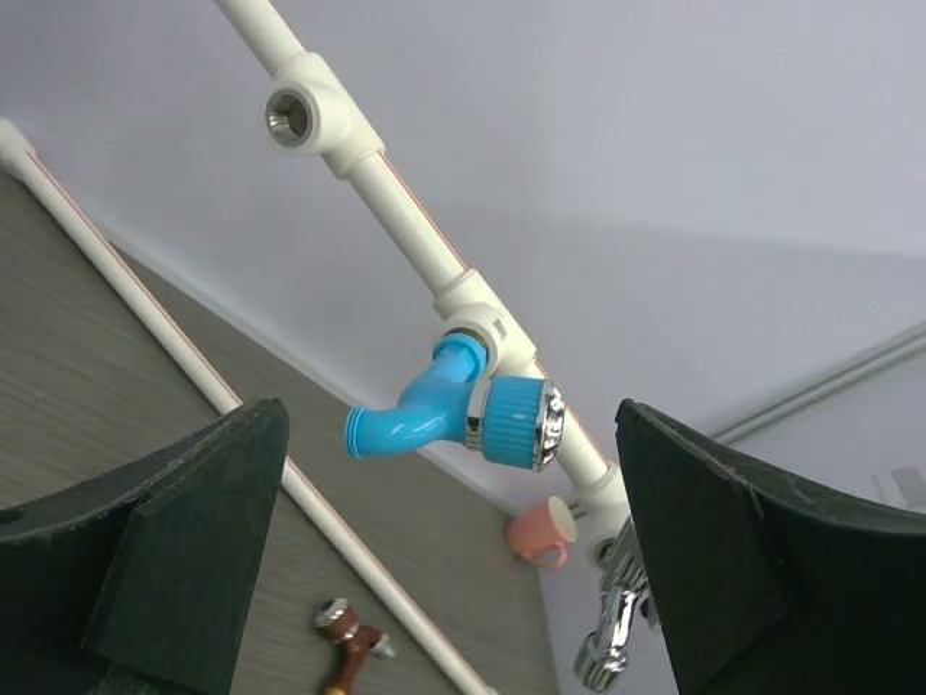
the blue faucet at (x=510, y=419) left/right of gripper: Right.
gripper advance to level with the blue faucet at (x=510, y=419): 3.9 cm.
